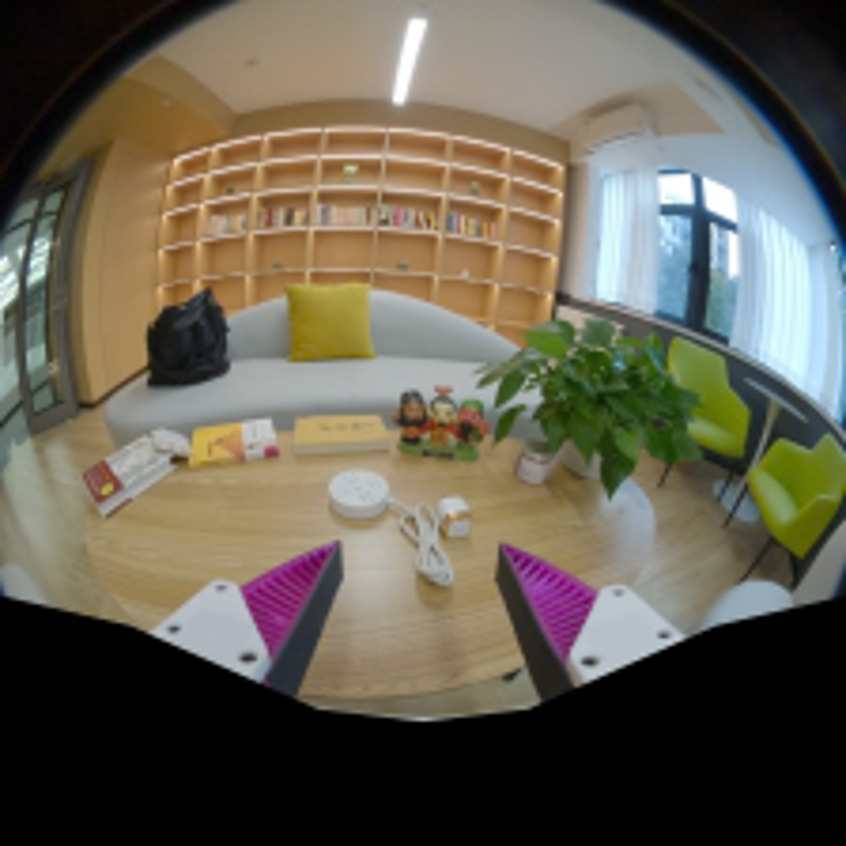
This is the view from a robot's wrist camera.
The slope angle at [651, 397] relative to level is 29 deg.
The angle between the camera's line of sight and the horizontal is 27 deg.
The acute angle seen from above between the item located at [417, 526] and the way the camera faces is 20 deg.
